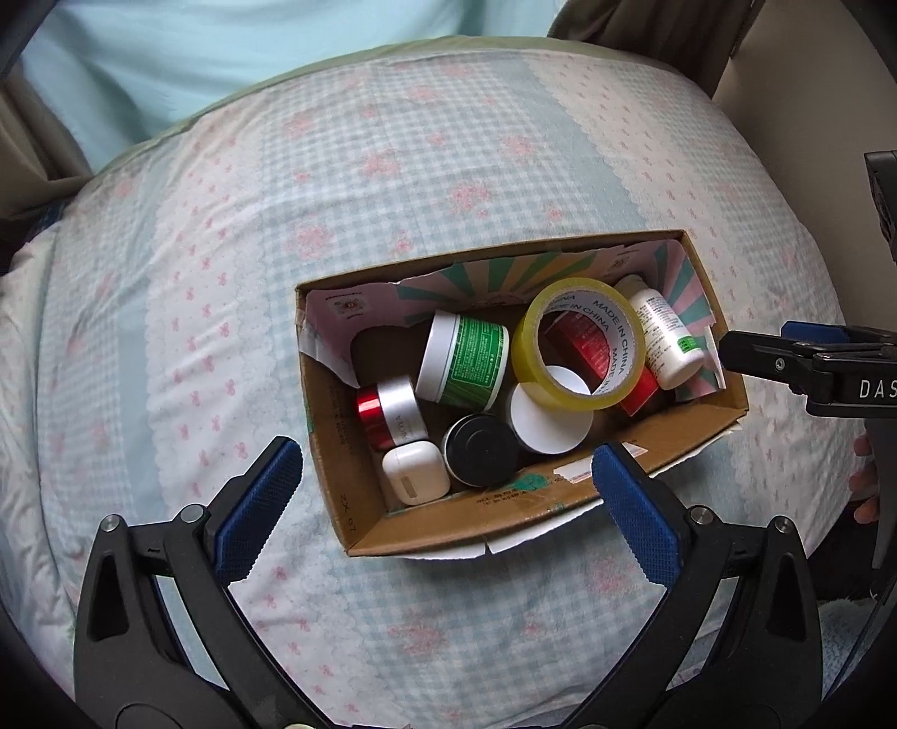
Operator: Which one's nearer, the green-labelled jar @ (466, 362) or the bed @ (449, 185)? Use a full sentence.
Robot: Weighing the green-labelled jar @ (466, 362) against the bed @ (449, 185) for camera distance, the nearer is the green-labelled jar.
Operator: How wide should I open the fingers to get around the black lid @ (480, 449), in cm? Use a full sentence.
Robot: The width across the black lid @ (480, 449) works out to 5.3 centimeters.
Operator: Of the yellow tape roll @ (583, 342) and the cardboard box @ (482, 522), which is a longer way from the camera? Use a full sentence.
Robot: Comparing the cardboard box @ (482, 522) and the yellow tape roll @ (583, 342), the more distant object is the yellow tape roll.
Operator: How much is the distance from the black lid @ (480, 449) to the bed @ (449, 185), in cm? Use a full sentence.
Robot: The real-world distance between the black lid @ (480, 449) and the bed @ (449, 185) is approximately 26.9 centimeters.
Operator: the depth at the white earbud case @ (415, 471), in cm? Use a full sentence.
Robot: From where the picture was taken, the white earbud case @ (415, 471) is about 23.3 centimeters away.
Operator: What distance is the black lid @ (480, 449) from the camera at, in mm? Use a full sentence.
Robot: From the viewpoint of this photo, the black lid @ (480, 449) is 235 millimeters away.
